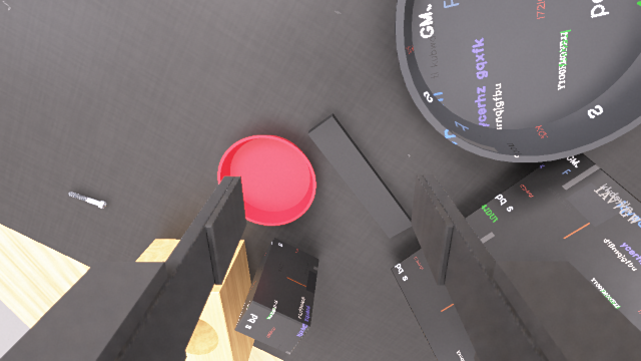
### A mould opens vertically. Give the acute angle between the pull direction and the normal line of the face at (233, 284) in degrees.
90

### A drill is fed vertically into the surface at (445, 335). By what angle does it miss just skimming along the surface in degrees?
33

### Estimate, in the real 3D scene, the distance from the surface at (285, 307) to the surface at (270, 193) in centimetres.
7

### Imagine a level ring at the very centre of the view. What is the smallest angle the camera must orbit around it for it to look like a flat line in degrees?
65

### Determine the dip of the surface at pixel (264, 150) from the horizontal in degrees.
0

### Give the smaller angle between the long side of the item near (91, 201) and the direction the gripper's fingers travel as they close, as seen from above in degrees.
21

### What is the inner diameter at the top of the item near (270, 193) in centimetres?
5

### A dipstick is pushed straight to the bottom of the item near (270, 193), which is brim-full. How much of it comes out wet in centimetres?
1

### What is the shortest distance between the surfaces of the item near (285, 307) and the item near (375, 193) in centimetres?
5

